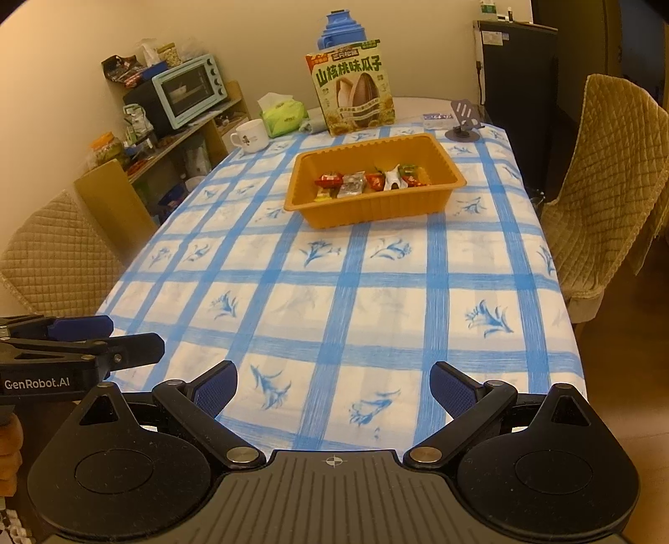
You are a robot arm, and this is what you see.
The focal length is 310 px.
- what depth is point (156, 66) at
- 97.5 centimeters.
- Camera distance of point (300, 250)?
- 48.1 centimeters.
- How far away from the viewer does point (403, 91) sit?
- 123.0 centimeters.
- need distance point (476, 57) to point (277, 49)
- 94.5 centimeters.
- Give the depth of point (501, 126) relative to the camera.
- 94.0 centimeters.
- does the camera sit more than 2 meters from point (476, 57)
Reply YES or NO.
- NO.
